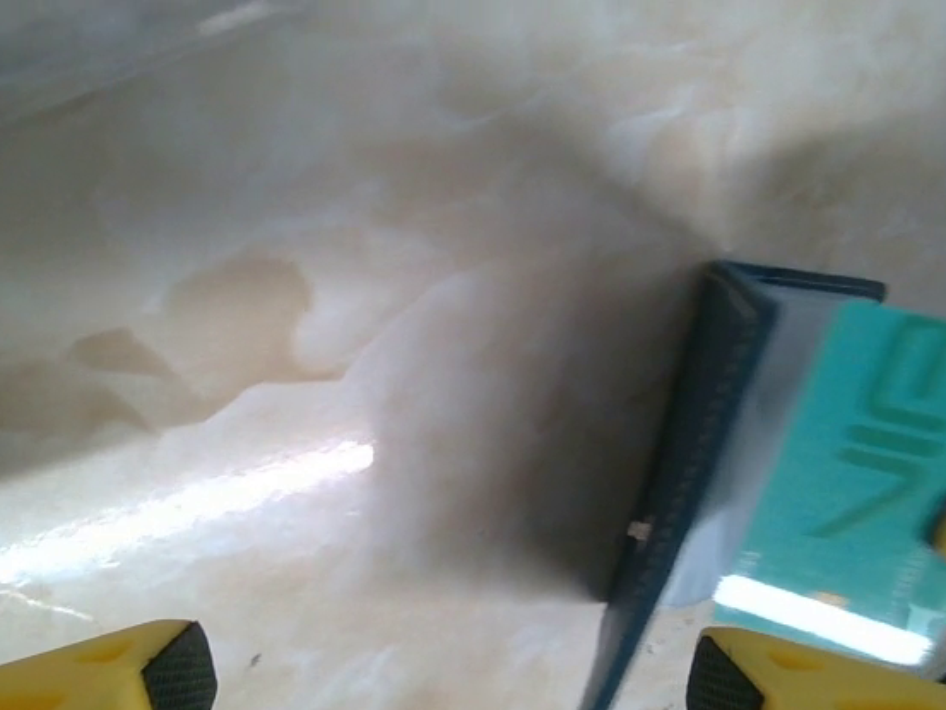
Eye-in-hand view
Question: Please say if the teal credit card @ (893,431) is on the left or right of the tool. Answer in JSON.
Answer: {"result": "right"}

